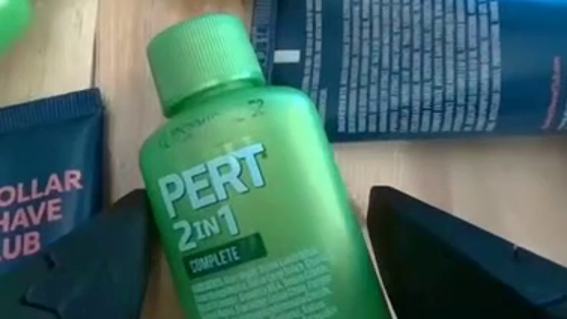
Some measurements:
<question>To push the black packet located at [11, 211] closer to the dark blue tube located at [469, 45], which way in the camera image should the gripper shove it, right or left? Return JSON.</question>
<answer>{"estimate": "right"}</answer>
<question>If the image were mirrored left-to-right, which side would the black packet located at [11, 211] be on relative to the dark blue tube located at [469, 45], right or left? Return JSON.</question>
<answer>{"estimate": "right"}</answer>
